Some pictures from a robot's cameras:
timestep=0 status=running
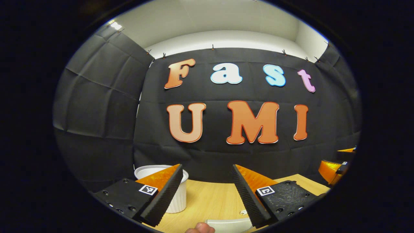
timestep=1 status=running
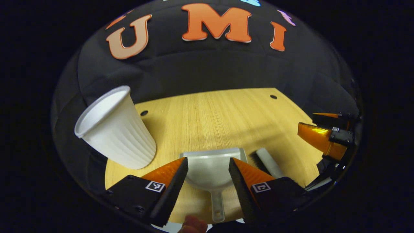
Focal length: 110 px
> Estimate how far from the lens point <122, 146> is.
around 5.8 inches
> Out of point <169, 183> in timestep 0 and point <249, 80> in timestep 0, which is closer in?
point <169, 183> in timestep 0
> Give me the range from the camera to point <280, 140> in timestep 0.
around 19.0 inches
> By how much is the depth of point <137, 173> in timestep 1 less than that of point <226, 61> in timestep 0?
17.4 inches
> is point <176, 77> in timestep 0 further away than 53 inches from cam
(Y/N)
N
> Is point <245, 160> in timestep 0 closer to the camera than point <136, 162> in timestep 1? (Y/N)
N
